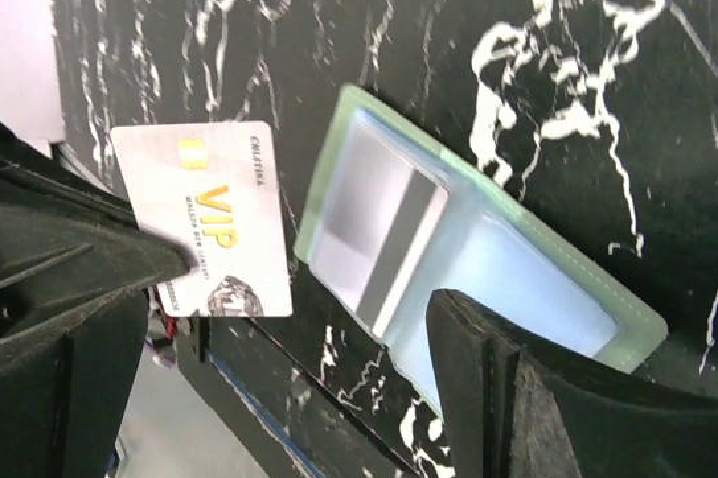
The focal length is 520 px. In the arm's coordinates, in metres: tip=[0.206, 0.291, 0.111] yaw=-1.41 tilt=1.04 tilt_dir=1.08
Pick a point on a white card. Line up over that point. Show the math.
White card: at (200, 180)
Spot straight below the gripper: (468, 241)
Offset right in the image ≈ -0.050 m
Offset up in the image ≈ 0.025 m
Image right, in the arm's axes = (cos(yaw), sin(yaw)) = (cos(-1.41), sin(-1.41)) = (0.160, -0.987)
Image up, in the arm's axes = (-sin(yaw), cos(yaw)) = (0.987, 0.160)
Move = offset right × image right + offset up × image up = -0.050 × (0.160, -0.987) + 0.025 × (0.987, 0.160) = (0.017, 0.053) m
Target = tip + move = (0.206, 0.291) + (0.017, 0.053) = (0.223, 0.344) m
Distance to move = √(0.017² + 0.053²) = 0.056 m
Lined up already (within 0.02 m)? 0.056 ≥ 0.02, so no
